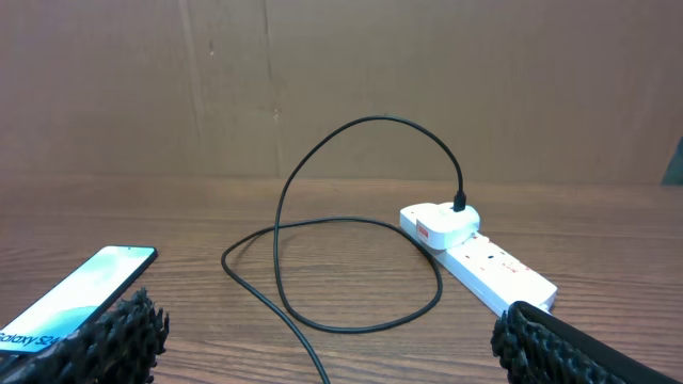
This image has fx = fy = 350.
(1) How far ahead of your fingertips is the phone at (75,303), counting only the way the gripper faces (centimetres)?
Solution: 19.7 centimetres
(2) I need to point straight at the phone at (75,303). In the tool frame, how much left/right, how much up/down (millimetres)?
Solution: left 271 millimetres and down 180 millimetres
